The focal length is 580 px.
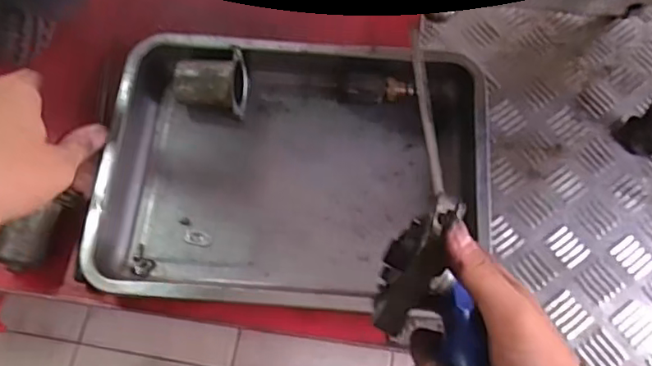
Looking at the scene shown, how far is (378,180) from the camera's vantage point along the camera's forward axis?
2.081ft

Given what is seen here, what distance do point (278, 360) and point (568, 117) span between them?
45.6 centimetres

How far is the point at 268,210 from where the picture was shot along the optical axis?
0.618 metres

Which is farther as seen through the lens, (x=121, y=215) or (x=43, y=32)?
(x=121, y=215)

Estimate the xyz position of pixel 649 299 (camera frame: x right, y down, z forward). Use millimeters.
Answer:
(326, 117, 584)

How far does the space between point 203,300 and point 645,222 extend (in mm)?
467

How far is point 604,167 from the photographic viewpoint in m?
0.636

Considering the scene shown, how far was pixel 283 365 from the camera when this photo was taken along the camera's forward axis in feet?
2.398

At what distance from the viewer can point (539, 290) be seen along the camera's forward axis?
58.4cm

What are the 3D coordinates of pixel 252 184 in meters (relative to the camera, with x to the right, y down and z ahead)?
(-0.080, 0.001, 0.631)

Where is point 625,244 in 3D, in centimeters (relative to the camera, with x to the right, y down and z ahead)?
(31.1, 6.5, 60.3)

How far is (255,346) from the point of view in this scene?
2.435 ft

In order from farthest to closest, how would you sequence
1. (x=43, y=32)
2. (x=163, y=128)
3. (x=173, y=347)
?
(x=173, y=347), (x=163, y=128), (x=43, y=32)

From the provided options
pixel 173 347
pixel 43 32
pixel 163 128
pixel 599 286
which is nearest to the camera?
pixel 43 32

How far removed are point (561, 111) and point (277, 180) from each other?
1.091 ft

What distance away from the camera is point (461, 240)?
0.281m

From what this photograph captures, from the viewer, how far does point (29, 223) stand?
57.9cm

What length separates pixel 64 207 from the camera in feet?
1.986

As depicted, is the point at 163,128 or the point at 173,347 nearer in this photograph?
the point at 163,128

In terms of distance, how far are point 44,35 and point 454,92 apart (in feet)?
1.393

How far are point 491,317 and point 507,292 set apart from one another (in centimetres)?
1.4

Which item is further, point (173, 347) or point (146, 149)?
point (173, 347)

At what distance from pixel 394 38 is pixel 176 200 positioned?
1.116 feet
